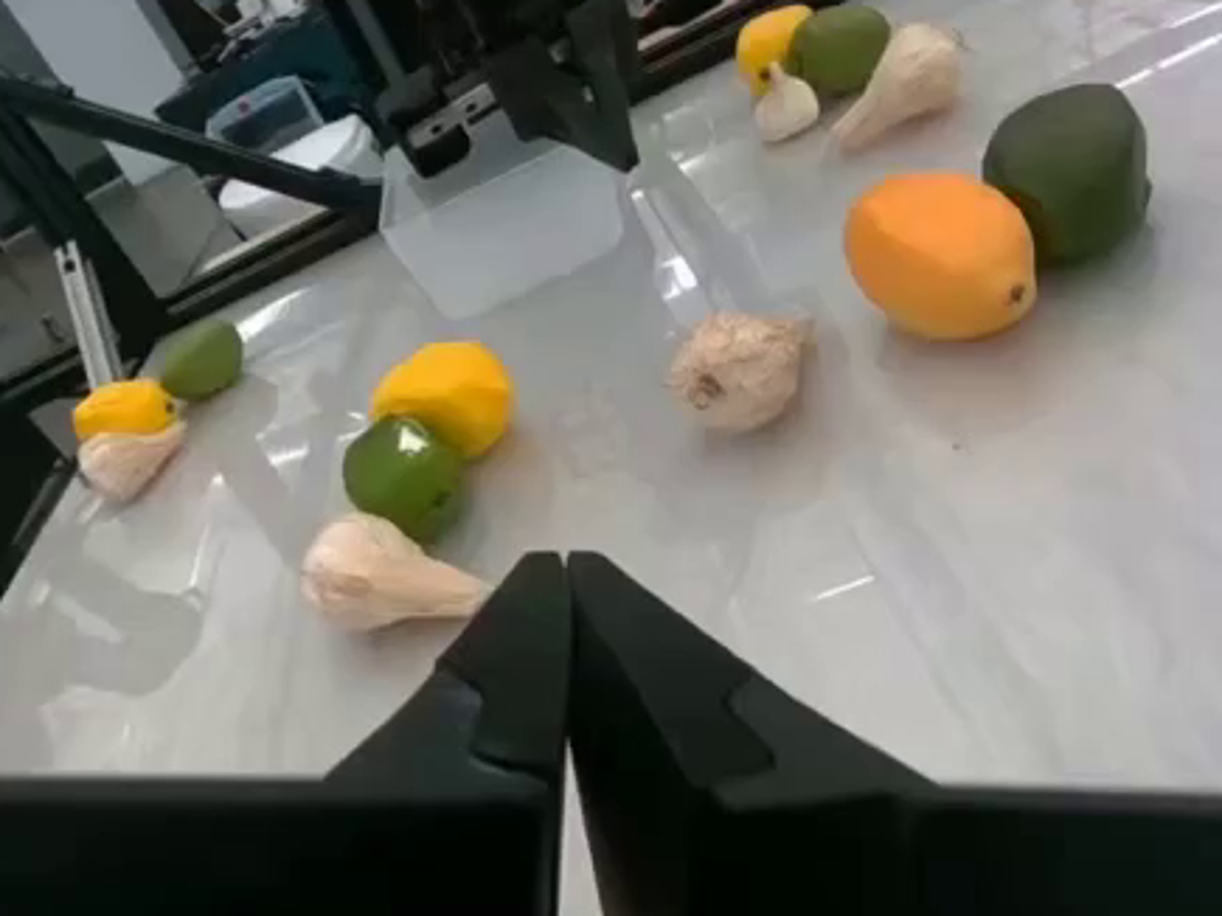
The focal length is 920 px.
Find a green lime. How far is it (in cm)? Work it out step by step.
Pixel: (403, 465)
Endpoints: (349, 444), (459, 502)
Size in the image = √((459 - 349)² + (502 - 444)²) = 124 px
Real size ≈ 4.8 cm
Distance = focal length × real size / size in the image = 920 × 4.8 / 124 = 35.6 cm
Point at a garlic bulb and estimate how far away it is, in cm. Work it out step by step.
Pixel: (122, 459)
Endpoints: (83, 473), (169, 457)
Size in the image = √((169 - 83)² + (473 - 457)²) = 87 px
Real size ≈ 4.6 cm
Distance = focal length × real size / size in the image = 920 × 4.6 / 87 = 48.6 cm
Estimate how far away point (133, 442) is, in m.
0.513
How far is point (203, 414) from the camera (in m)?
0.576
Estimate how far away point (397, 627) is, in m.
0.325
